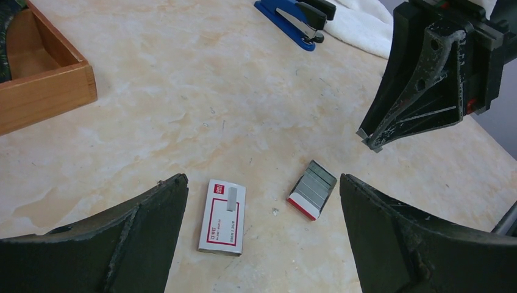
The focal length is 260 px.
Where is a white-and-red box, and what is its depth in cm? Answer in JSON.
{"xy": [223, 218], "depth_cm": 24.5}
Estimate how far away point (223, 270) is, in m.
0.232
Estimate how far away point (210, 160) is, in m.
0.290
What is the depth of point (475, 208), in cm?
41.5
